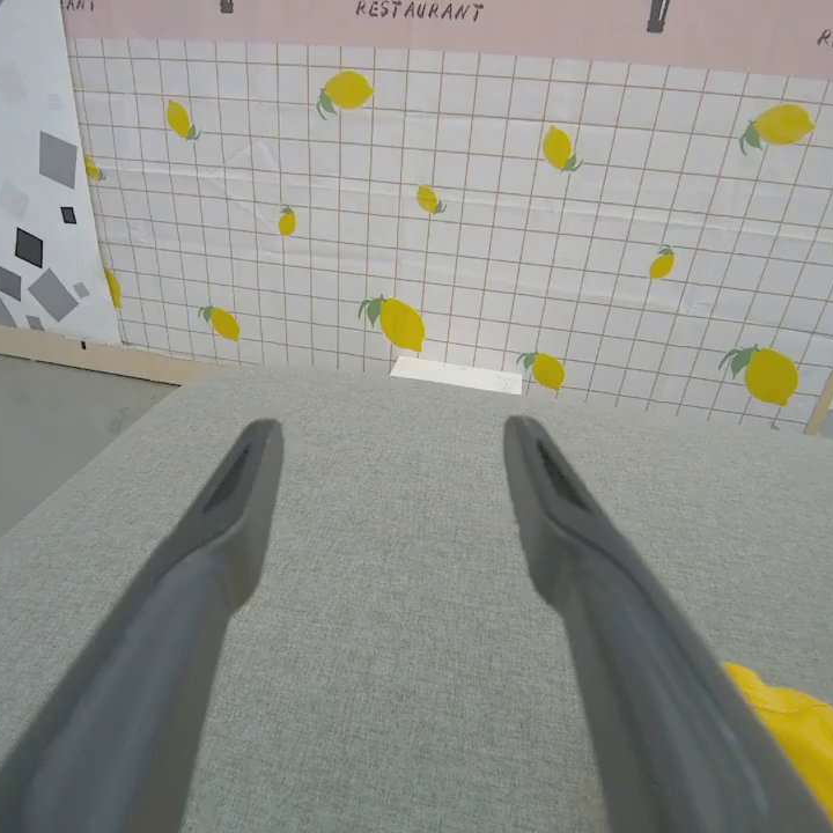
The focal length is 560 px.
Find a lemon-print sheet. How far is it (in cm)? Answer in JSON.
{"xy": [601, 227], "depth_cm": 81.1}
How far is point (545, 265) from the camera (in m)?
0.854
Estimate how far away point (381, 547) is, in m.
0.288
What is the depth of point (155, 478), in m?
0.346
